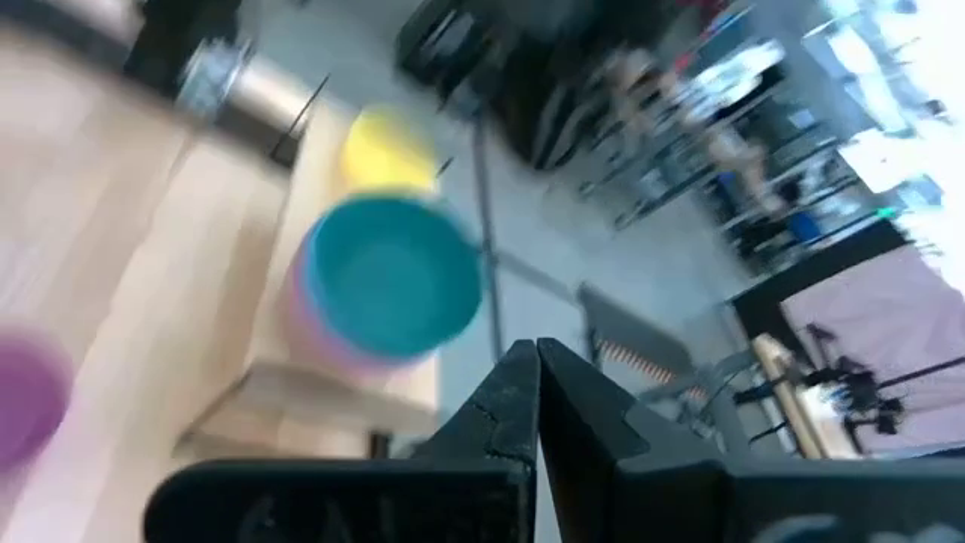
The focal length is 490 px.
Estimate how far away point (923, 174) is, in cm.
429.3
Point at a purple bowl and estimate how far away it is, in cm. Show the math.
Location: (35, 367)
Edges: (35, 335), (35, 453)
Apparent span = 453 - 335 = 118 px
True span ≈ 10.0 cm
Distance from the camera = focal length * true span / apparent span = 490 * 10.0 / 118 = 41.5 cm
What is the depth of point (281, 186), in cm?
69.5
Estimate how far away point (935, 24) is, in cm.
420.4
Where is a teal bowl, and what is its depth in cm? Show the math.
Location: (394, 278)
Edges: (339, 206), (443, 341)
Apparent span = sqrt((443 - 339)^2 + (341 - 206)^2) = 170 px
True span ≈ 13.8 cm
Distance from the camera = focal length * true span / apparent span = 490 * 13.8 / 170 = 39.8 cm
